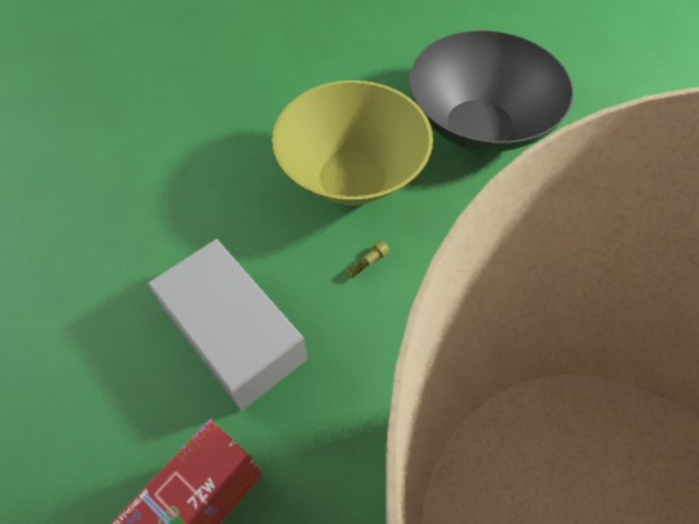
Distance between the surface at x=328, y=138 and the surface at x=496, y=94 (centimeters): 13.1 centimeters
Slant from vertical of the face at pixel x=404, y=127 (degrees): 32 degrees
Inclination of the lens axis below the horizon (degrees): 59 degrees
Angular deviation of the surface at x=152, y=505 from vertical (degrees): 90 degrees
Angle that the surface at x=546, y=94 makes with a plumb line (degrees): 38 degrees
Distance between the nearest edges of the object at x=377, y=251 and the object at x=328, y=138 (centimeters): 2.4 centimeters
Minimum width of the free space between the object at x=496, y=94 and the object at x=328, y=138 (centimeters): 0.7 centimeters
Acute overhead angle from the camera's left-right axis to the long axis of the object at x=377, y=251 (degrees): 43 degrees
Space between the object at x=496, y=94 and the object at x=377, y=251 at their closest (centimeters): 7.8 centimeters
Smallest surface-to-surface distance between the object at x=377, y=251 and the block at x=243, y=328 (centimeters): 5.0 centimeters
